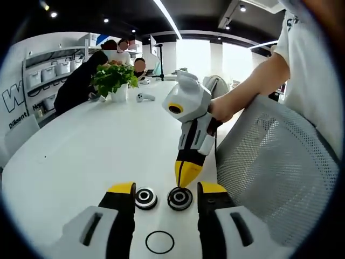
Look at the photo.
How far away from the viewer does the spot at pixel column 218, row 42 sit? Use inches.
154.8 in, roughly.
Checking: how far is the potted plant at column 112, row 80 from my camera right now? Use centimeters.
I'd estimate 63.7 cm.
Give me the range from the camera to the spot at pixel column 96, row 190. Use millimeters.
Approximately 183 mm.
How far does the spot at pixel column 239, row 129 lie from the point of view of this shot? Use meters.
0.239 m from the camera.
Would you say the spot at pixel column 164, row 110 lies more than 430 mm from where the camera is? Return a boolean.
true
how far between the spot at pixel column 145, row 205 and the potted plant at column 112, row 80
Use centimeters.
Around 74.9 cm, point to point.
